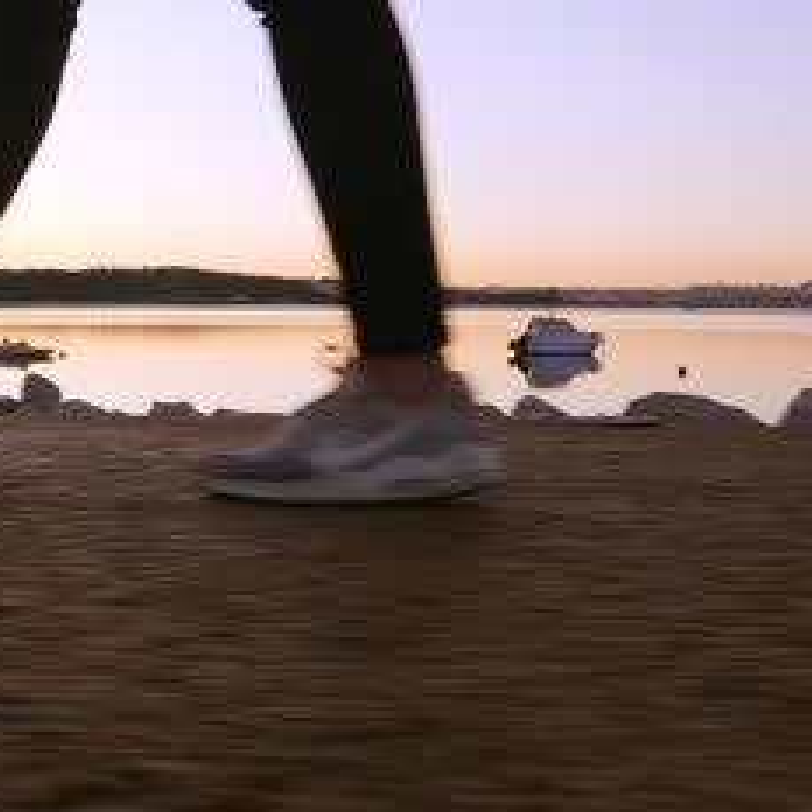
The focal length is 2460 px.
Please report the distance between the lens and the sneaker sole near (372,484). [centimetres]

235.9 centimetres

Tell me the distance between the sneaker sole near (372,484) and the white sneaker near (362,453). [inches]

1.3 inches

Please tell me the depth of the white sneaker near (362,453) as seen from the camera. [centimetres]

236.6 centimetres

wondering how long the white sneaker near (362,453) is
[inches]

11.2 inches

